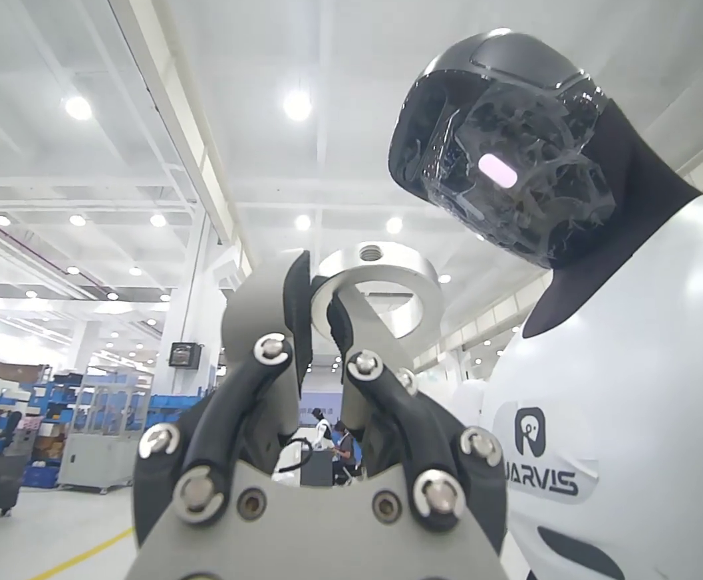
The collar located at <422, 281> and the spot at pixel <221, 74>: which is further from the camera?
The spot at pixel <221, 74>
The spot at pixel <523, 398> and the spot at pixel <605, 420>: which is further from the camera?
The spot at pixel <523, 398>
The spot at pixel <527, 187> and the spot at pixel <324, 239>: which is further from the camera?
The spot at pixel <324, 239>
